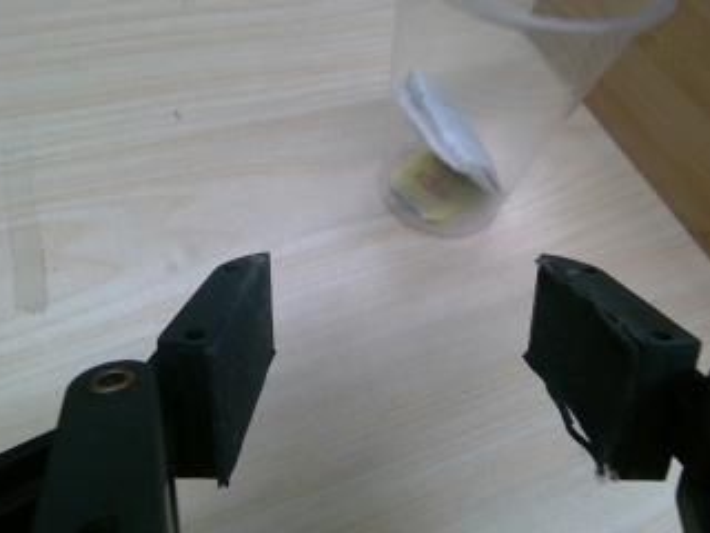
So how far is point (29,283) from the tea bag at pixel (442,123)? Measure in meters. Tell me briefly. Just about 0.141 meters.
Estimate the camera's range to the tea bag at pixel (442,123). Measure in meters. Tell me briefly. Roughly 0.130 meters from the viewpoint.
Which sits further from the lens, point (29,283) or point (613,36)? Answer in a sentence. Point (29,283) is further.
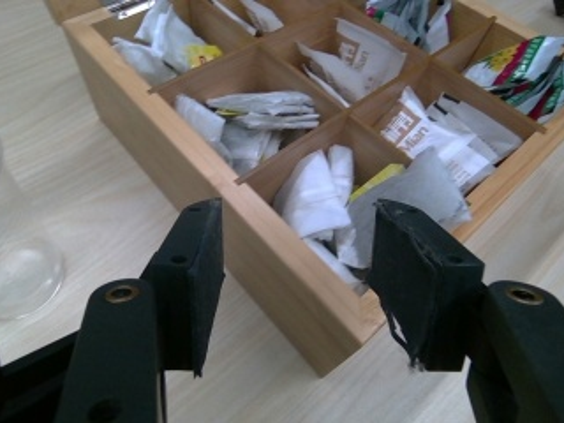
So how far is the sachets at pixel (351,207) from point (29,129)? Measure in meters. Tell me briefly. Just about 0.233 meters.
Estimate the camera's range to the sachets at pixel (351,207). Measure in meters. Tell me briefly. Roughly 0.179 meters from the viewpoint.
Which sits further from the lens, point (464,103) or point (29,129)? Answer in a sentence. Point (29,129) is further.
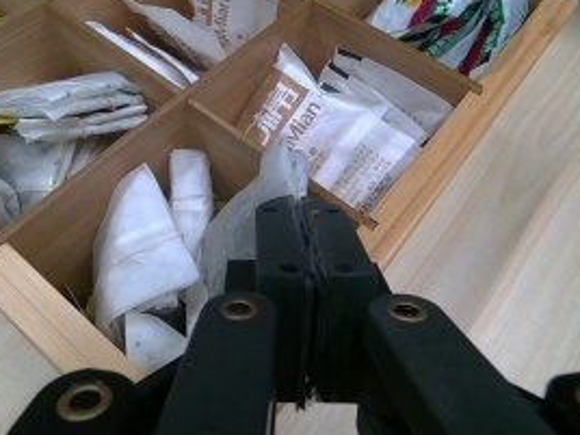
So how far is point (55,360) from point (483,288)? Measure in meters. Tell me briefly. Just about 0.174 meters.
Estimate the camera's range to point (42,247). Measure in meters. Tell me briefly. Roughly 0.128 meters from the viewpoint.
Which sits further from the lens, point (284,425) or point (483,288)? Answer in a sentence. Point (483,288) is further.
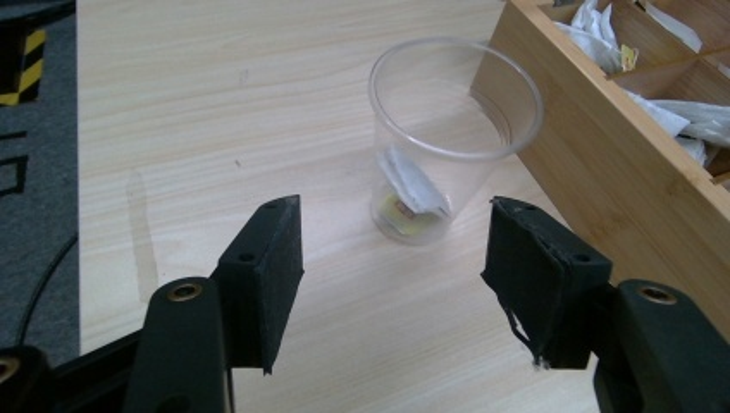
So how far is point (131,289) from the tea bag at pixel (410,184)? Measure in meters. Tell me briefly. Just about 0.152 meters.
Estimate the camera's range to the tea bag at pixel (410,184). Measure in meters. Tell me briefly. Roughly 0.158 meters from the viewpoint.
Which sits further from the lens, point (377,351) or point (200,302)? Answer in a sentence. Point (377,351) is further.
